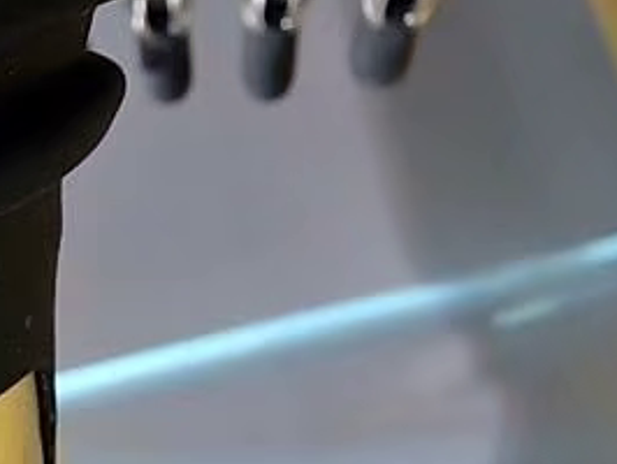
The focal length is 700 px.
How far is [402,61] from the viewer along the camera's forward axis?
0.199 metres

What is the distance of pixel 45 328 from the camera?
3.54 inches

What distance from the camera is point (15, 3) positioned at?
0.054 metres

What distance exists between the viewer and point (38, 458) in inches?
3.86
